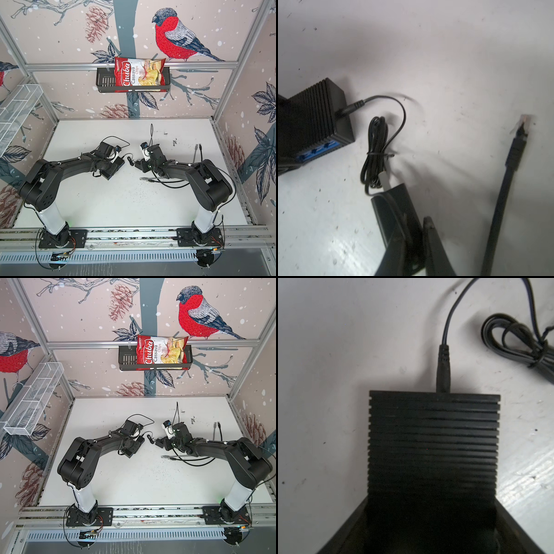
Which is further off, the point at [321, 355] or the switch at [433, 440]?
the point at [321, 355]
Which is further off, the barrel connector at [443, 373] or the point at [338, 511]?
the point at [338, 511]
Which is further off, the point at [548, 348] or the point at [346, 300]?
the point at [346, 300]
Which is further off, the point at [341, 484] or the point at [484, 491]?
the point at [341, 484]
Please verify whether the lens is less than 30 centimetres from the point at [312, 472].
yes
